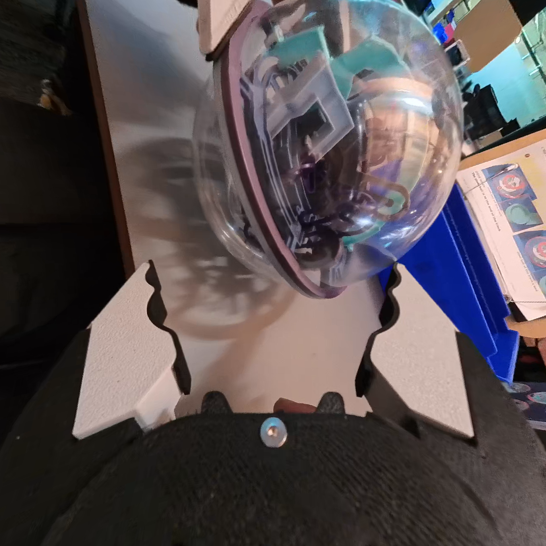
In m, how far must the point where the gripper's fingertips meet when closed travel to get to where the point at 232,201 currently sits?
0.047

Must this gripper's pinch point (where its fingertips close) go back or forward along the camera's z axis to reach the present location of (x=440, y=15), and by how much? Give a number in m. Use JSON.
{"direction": "forward", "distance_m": 4.578}

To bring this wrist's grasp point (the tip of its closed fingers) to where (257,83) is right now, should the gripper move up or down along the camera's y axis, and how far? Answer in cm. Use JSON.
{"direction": "up", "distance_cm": 6.1}

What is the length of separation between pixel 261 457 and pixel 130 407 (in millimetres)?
36

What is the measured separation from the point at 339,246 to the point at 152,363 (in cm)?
9.0

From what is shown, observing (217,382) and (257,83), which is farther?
(217,382)

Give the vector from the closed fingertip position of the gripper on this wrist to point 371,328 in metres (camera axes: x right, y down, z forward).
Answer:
(0.127, 0.086, 0.142)

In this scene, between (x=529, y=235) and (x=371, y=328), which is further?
(x=529, y=235)

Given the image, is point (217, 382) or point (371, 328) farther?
point (371, 328)

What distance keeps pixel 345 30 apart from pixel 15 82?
3.906ft

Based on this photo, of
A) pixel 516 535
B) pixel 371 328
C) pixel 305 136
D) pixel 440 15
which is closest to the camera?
pixel 516 535

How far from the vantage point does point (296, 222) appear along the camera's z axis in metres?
0.105

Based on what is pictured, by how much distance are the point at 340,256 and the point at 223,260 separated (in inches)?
4.00

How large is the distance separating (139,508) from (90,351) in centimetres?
4.9

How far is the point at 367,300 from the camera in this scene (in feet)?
1.011

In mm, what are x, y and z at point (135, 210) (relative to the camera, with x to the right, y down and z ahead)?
(-91, -42, 152)

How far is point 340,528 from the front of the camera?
0.038 metres

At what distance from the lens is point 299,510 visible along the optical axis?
0.130 feet

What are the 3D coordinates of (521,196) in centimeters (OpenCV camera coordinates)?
(43.3, -13.4, 40.0)

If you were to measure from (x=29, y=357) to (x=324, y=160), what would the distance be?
0.818ft

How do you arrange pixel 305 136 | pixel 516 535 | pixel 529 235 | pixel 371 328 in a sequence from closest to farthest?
pixel 516 535
pixel 305 136
pixel 371 328
pixel 529 235

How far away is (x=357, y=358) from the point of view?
25.8cm

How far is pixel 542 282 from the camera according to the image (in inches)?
15.02

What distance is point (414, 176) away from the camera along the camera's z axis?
0.107m

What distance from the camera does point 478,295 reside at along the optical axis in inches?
15.88

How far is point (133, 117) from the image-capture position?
0.558 ft

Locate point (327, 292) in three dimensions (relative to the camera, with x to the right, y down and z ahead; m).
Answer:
(0.030, 0.011, 0.126)
